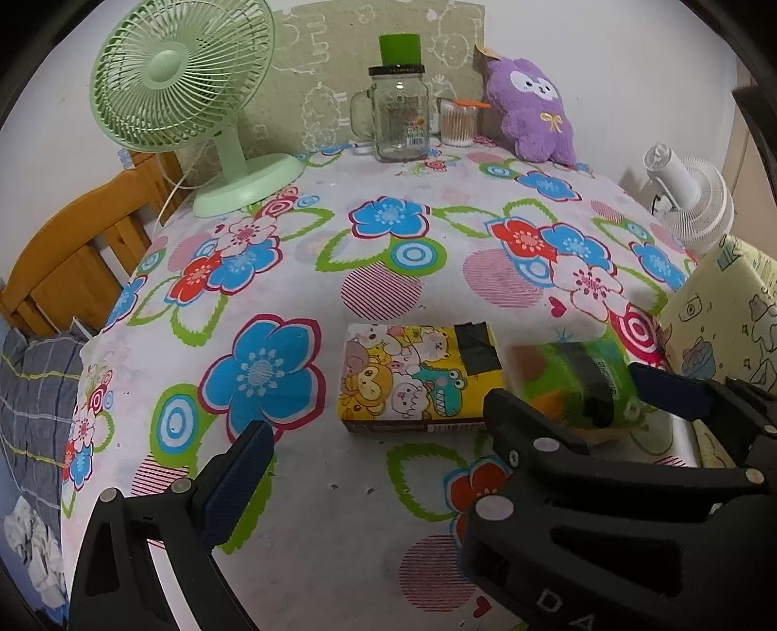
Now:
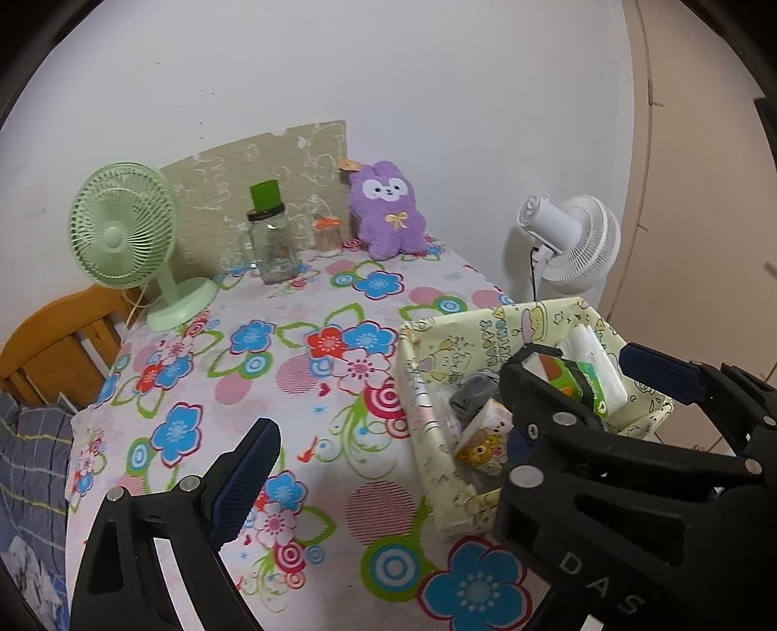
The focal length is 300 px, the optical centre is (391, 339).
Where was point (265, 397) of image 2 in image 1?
[456, 308]
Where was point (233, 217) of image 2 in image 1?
[329, 84]
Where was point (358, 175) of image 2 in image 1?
[501, 65]
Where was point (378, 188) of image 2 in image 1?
[528, 82]
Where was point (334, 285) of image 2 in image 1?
[489, 174]
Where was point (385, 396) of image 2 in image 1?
[634, 328]
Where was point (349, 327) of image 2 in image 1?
[544, 226]
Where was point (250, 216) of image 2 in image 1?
[375, 69]
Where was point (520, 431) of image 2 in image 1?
on the gripper
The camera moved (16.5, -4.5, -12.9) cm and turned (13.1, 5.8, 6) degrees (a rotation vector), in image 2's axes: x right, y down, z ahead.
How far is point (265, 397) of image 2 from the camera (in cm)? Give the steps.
Same point in image 1: (456, 308)
Lens distortion: too large to triangulate
Depth by eye ≈ 31.3 cm
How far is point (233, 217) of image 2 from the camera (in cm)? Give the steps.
Same point in image 1: (329, 84)
Lens distortion: too large to triangulate
Depth by eye ≈ 53.5 cm
